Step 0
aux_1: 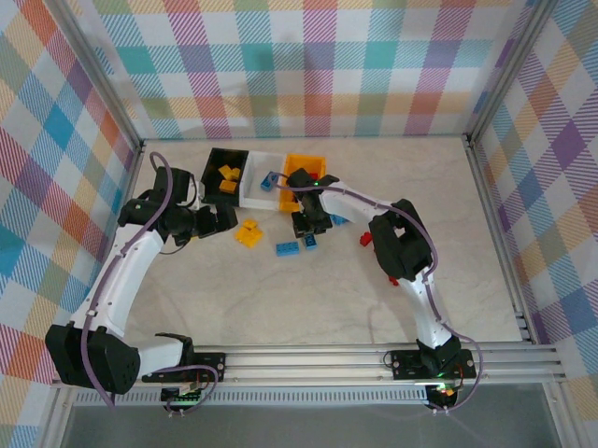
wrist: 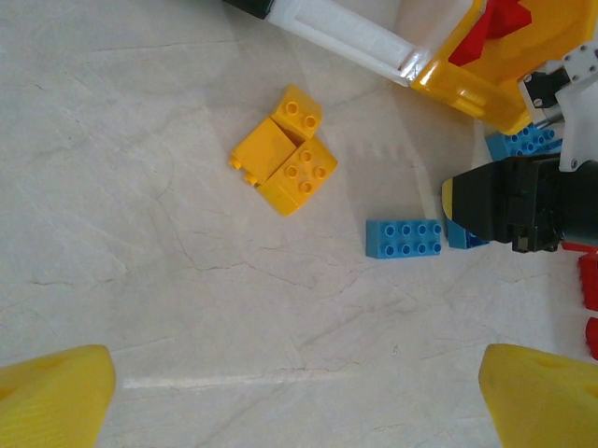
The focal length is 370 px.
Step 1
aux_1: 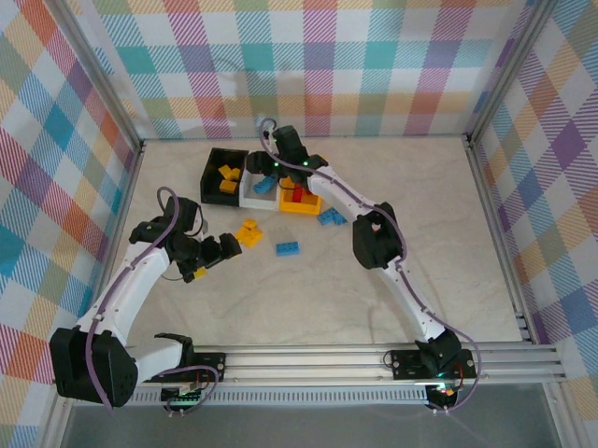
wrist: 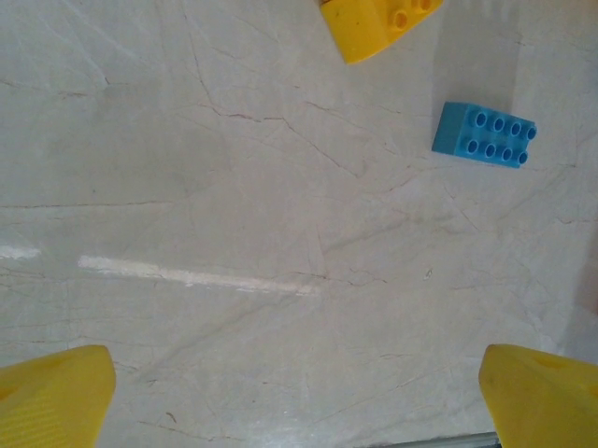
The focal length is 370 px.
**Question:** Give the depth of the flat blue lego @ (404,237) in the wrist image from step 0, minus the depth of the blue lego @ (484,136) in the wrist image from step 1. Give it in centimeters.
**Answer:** 8 cm.

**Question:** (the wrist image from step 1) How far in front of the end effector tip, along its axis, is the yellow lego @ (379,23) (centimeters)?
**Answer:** Approximately 13 cm.

